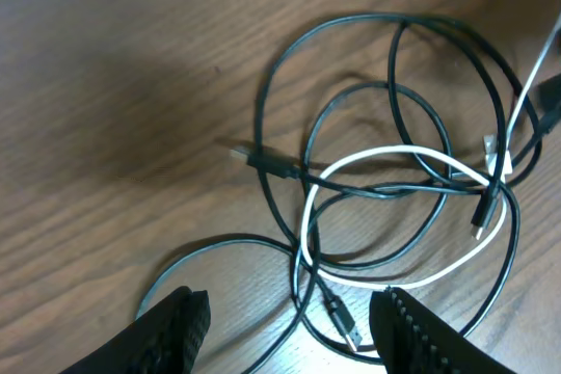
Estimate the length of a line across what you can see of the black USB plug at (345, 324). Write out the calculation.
Actual size ≈ 3.8 cm
Opposite edges: (329, 298), (358, 345)
Apparent size = √((358 − 329)² + (345 − 298)²) = 55 px
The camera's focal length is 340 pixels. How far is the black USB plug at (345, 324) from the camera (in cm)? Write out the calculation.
Depth = focal length × actual size / apparent size = 340 × 3.8 / 55 = 23.5 cm
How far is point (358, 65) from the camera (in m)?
0.247
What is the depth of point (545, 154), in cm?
25.7
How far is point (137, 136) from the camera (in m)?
0.228
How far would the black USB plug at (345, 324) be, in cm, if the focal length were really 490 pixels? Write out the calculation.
Depth = focal length × actual size / apparent size = 490 × 3.8 / 55 = 33.9 cm
